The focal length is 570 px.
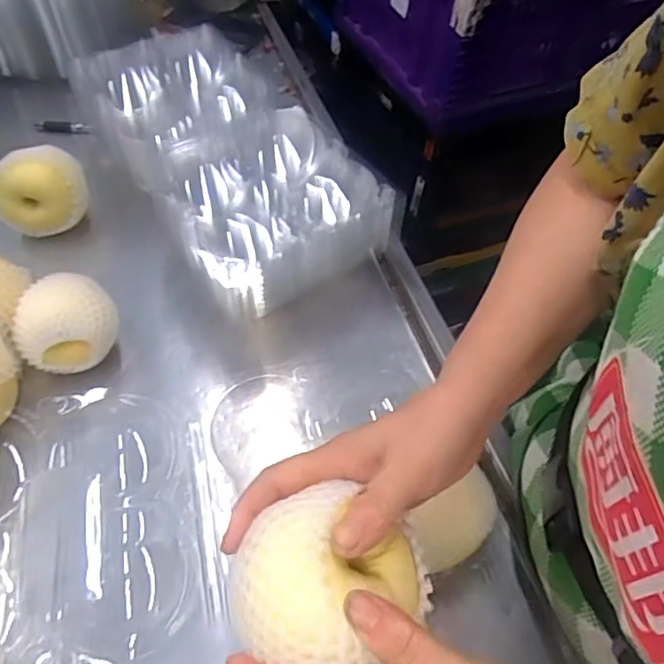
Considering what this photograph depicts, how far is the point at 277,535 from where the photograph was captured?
275 millimetres

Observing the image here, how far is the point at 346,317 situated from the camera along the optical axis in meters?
0.592

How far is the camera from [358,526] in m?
0.272

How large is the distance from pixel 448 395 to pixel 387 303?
288 millimetres

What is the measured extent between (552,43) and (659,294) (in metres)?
0.687

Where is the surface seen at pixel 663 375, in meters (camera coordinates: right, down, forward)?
(0.129, 0.016, 0.231)

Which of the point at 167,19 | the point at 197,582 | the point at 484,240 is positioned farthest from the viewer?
the point at 484,240

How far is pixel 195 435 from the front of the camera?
1.507 ft

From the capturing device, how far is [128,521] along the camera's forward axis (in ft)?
1.481

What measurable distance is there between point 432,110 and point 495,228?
0.346 meters

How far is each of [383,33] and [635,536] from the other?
834 millimetres

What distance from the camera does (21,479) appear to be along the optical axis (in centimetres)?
44.1

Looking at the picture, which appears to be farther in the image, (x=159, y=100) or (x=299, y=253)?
(x=159, y=100)

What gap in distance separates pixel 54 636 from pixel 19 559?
0.098 meters

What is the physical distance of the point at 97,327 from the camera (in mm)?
498

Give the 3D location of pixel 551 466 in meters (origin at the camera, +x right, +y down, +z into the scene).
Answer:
(0.147, 0.089, 0.400)

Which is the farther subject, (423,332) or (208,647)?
(423,332)

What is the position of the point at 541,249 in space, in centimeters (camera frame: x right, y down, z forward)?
(12.7, -5.1, 35.1)

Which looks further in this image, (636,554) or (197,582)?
(197,582)

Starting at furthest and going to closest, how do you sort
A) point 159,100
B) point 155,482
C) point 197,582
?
point 159,100 > point 155,482 > point 197,582

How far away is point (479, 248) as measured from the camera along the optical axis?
3.756 ft

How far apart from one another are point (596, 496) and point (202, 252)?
0.357 m

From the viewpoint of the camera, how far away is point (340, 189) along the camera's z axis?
1.906 ft
